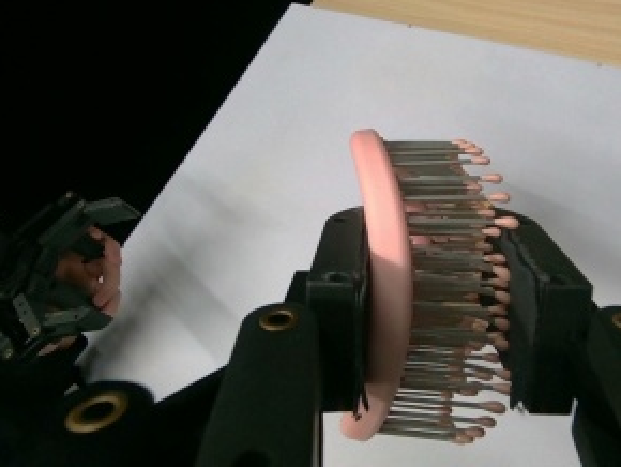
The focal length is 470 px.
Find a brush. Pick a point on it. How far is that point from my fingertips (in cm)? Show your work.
Where the fingertips would meet: pixel (417, 237), depth ≈ 11.2 cm
Brush: pixel (435, 375), depth ≈ 9.2 cm
Ahead = object depth - fingertip depth = 9.2 - 11.2 = -2.0 cm
Right of the fingertips ≈ 0.2 cm
Down from the fingertips ≈ 2.6 cm
Total distance = √(ahead² + right² + down²) = √((-2.0)² + 0.2² + 2.6²) = 3.3 cm
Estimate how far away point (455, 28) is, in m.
0.480
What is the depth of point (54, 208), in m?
0.400
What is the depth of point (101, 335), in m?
0.514
